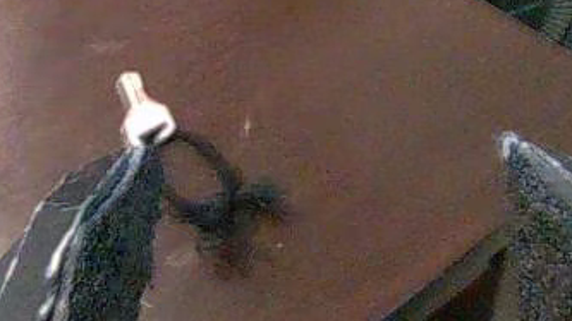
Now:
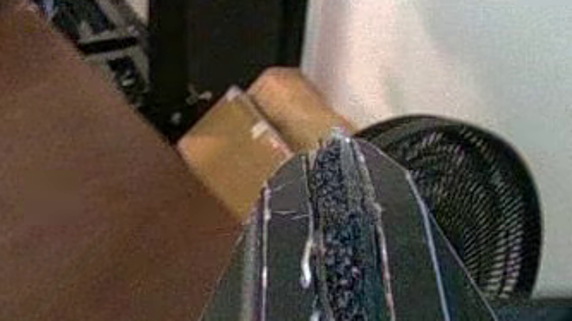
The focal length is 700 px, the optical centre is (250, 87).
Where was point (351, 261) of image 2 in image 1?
on the gripper
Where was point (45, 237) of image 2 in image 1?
out of view
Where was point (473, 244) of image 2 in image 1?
out of view
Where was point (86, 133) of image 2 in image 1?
out of view
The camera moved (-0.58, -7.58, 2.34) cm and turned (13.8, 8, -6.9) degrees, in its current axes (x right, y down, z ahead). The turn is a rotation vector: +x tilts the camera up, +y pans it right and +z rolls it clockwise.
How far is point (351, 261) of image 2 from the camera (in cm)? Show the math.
Match in image 1: it moves with the camera, so can't triangulate
Estimated depth ≈ 7.8 cm
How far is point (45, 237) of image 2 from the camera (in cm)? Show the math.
Match in image 1: out of view, so can't triangulate
Estimated depth ≈ 36.0 cm
